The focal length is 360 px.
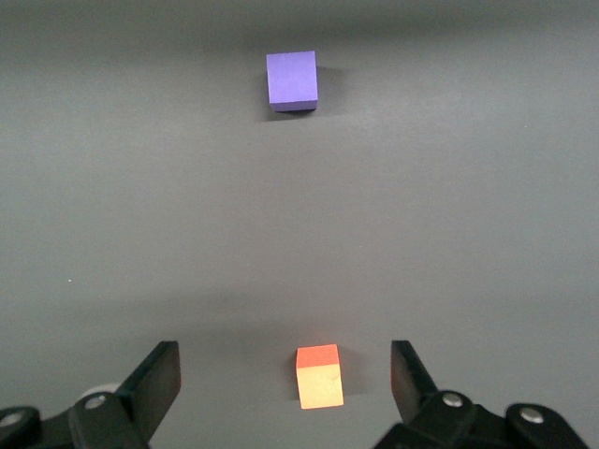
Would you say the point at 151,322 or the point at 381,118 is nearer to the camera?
the point at 381,118

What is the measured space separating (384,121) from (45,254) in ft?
1.79

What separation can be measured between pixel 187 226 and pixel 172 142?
12.4 centimetres

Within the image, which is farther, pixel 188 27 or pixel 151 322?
pixel 151 322

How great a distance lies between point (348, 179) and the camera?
1.723ft

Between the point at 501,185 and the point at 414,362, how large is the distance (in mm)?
478

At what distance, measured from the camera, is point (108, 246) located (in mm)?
545

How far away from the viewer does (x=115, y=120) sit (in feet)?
1.71

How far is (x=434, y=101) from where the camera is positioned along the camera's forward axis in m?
0.51

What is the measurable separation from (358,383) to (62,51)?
659mm

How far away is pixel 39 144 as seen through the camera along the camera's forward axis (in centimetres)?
52.7

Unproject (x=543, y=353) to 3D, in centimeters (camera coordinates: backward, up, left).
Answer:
(-55.4, -19.7, -37.3)

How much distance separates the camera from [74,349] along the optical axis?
1.863 feet

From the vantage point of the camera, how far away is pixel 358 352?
0.56m

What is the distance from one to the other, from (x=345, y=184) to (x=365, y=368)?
0.29m

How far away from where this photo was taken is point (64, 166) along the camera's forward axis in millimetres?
530

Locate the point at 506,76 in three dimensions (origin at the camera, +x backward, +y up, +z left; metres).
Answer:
(-0.502, 0.210, -0.287)

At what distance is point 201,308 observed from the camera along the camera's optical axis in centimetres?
55.5

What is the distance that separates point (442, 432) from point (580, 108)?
23.22 inches

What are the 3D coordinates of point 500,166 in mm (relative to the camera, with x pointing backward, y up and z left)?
(-519, 86, -286)

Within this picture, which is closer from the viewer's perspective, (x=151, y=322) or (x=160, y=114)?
(x=160, y=114)
